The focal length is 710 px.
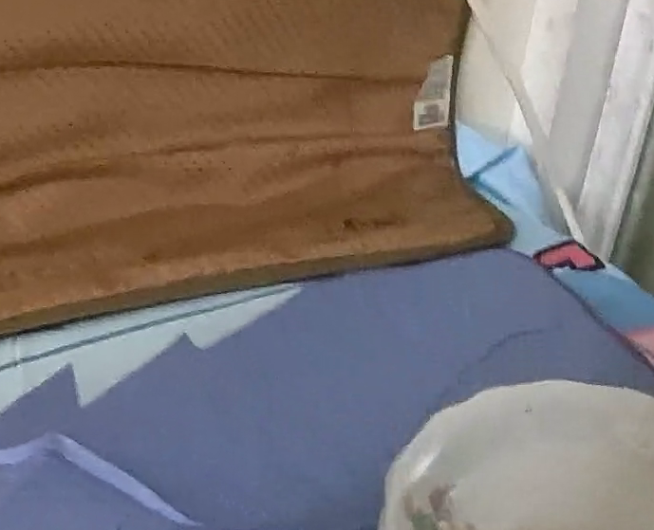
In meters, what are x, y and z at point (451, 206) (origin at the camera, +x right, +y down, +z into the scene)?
(0.074, -0.036, 0.424)

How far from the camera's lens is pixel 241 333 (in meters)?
0.28

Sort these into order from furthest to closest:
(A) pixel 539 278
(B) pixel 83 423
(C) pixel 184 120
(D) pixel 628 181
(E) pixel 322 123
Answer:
(D) pixel 628 181 → (E) pixel 322 123 → (C) pixel 184 120 → (A) pixel 539 278 → (B) pixel 83 423

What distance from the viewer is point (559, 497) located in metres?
0.17

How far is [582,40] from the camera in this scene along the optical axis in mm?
459

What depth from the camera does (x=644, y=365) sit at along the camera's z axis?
27.5 centimetres

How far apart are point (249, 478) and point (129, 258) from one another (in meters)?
0.16

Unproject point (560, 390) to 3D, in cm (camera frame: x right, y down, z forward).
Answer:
(6.6, 3.5, 19.0)

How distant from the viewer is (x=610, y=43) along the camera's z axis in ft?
1.51

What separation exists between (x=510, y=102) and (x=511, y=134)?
0.02 metres

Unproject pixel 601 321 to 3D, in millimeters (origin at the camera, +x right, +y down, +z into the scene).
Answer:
(124, 24, 304)

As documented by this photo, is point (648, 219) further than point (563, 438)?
Yes

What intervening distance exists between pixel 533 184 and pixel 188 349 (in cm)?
29.5

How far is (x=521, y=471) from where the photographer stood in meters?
0.18

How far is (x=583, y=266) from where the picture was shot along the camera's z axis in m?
0.36

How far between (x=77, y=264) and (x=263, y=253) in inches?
3.61

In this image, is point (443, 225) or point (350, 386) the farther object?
point (443, 225)

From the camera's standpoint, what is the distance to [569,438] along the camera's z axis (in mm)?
184

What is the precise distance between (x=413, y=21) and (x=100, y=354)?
275 millimetres

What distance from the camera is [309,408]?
0.24 m

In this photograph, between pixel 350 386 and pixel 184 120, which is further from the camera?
pixel 184 120

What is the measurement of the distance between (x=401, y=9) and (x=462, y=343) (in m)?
0.23

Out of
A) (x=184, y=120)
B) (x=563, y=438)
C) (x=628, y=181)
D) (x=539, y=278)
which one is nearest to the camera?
(x=563, y=438)
